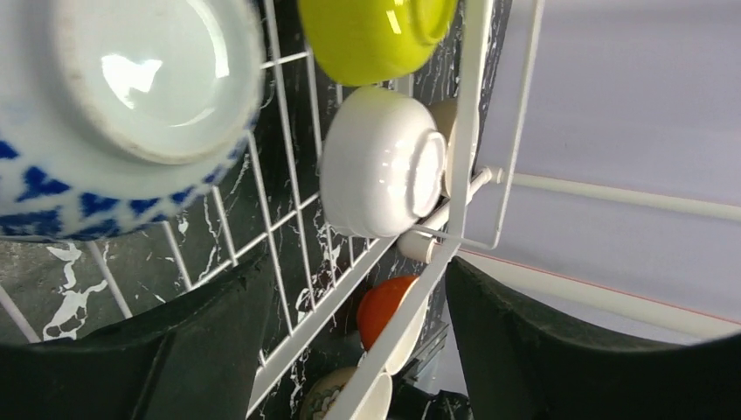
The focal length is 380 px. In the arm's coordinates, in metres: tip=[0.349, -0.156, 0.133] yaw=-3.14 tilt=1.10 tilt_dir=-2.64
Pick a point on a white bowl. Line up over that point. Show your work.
White bowl: pixel (384, 143)
Where the gripper would land: (172, 200)
Error right in the picture ≈ 0.087 m
Error up in the picture ≈ 0.022 m
Picture right, in the arm's axes = (cos(yaw), sin(yaw)) = (cos(-3.14), sin(-3.14)) = (-1.000, -0.002)
Picture up, in the arm's axes = (-sin(yaw), cos(yaw)) = (0.002, -1.000)
Move = error right × picture right + error up × picture up = 0.087 × (-1.000, -0.002) + 0.022 × (0.002, -1.000) = (-0.087, -0.022) m
Target = tip + move = (0.349, -0.156) + (-0.087, -0.022) = (0.262, -0.178) m
Length of the move = √((-0.087)² + (-0.022)²) = 0.090 m
Already lined up (within 0.02 m)? 0.090 ≥ 0.02, so no
